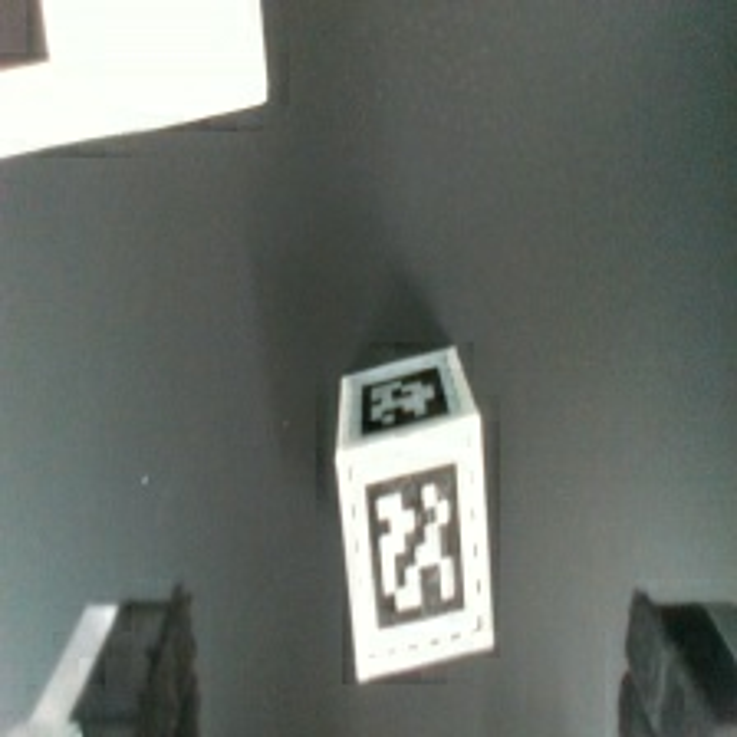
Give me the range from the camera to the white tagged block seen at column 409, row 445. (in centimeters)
That's 10.9 cm.
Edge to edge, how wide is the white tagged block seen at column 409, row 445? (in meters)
I'd put it at 0.030 m.
